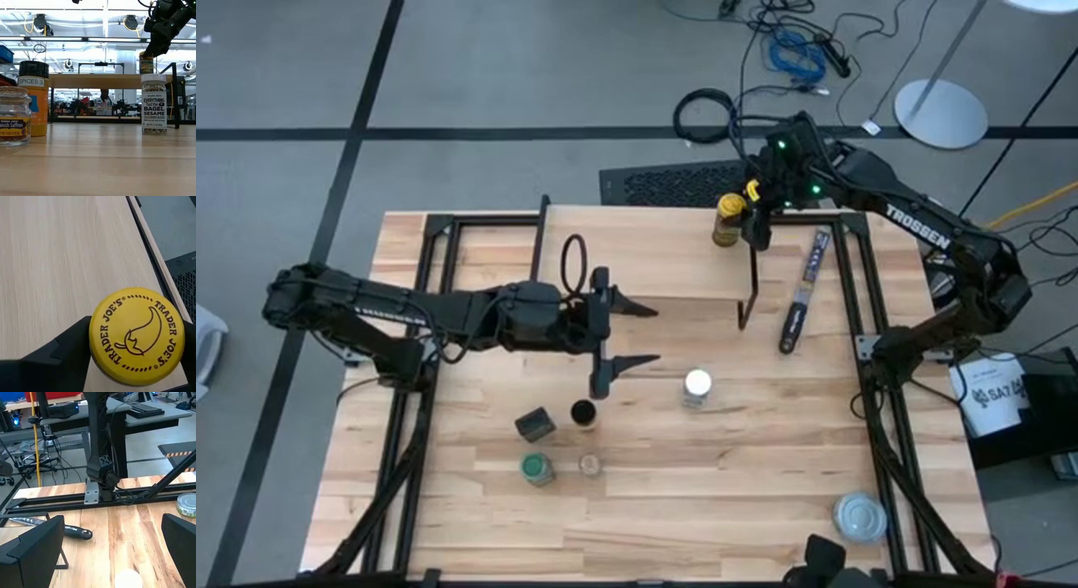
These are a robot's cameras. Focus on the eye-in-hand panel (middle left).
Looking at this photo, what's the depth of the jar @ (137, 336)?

8 cm

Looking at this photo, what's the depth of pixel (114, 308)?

9 cm

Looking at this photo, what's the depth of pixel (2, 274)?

23 cm

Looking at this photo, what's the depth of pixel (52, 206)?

27 cm

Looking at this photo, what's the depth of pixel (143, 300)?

9 cm

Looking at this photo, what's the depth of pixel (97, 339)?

8 cm

